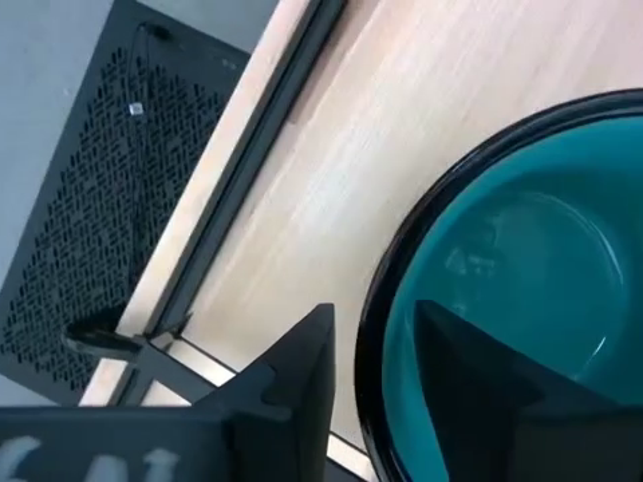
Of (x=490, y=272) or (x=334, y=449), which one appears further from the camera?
(x=334, y=449)

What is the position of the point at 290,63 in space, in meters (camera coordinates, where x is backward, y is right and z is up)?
(-0.296, -0.021, 0.120)

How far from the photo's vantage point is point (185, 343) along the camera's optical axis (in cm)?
19.4

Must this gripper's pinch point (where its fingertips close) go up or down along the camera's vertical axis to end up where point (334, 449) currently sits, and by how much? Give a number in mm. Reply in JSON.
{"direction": "down", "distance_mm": 71}

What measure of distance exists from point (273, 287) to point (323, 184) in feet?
0.159

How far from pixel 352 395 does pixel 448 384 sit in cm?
11.3

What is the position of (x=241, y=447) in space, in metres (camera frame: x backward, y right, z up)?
(-0.036, -0.007, -0.017)

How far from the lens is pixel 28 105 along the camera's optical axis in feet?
4.187

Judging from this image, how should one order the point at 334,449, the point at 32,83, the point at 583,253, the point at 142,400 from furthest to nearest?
the point at 32,83 > the point at 142,400 > the point at 334,449 > the point at 583,253

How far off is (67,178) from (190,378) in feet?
1.929

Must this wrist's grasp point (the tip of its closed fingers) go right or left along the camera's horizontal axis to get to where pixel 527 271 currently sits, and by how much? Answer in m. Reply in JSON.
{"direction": "right", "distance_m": 0.065}

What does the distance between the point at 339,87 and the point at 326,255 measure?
69mm

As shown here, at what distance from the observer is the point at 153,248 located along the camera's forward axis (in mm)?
613

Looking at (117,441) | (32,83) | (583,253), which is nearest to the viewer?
(117,441)

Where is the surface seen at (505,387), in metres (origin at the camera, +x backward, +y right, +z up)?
(-0.062, 0.027, -0.021)

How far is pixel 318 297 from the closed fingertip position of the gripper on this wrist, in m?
0.077

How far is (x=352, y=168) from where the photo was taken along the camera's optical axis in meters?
0.179

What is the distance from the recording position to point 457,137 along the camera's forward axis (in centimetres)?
17.3

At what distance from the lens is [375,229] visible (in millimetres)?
180

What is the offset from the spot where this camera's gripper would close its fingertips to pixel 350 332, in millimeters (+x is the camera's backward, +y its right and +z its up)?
(-75, -1, -19)

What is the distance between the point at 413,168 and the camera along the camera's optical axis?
0.579 feet

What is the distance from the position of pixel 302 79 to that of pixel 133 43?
427 millimetres

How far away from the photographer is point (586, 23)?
0.165 metres

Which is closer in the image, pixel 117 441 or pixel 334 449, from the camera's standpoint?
pixel 117 441

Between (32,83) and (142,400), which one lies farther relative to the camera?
(32,83)

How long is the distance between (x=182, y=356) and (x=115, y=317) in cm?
20.1

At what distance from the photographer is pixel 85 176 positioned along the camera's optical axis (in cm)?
62.8
